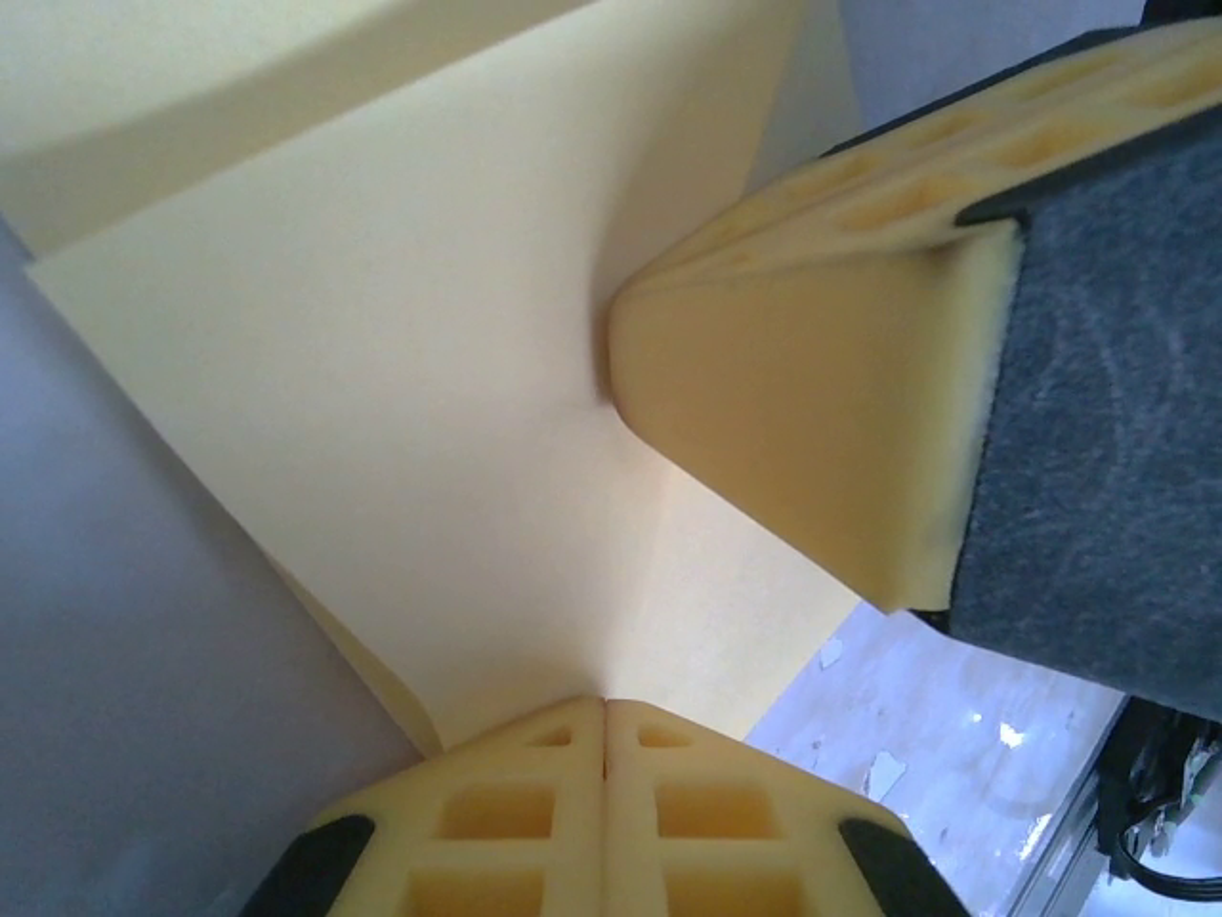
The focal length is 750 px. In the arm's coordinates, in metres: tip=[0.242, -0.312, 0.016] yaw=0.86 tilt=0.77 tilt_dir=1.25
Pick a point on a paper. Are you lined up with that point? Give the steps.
Paper: at (354, 323)
Going straight down, the gripper lands at: (593, 732)
Gap right in the image ~ -0.030 m
Gap up in the image ~ 0.051 m
Image right, in the arm's axes = (cos(yaw), sin(yaw)) = (cos(0.86), sin(0.86)) = (0.652, 0.758)
Image up, in the arm's axes = (-sin(yaw), cos(yaw)) = (-0.758, 0.652)
Move = gap right * image right + gap up * image up = -0.030 * (0.652, 0.758) + 0.051 * (-0.758, 0.652) = (-0.058, 0.011) m
New position = tip + move = (0.242, -0.312) + (-0.058, 0.011) = (0.184, -0.301) m
Length of the move = sqrt((-0.058)**2 + 0.011**2) = 0.059 m
Lined up (within 0.02 m)? 0.059 >= 0.02, so no
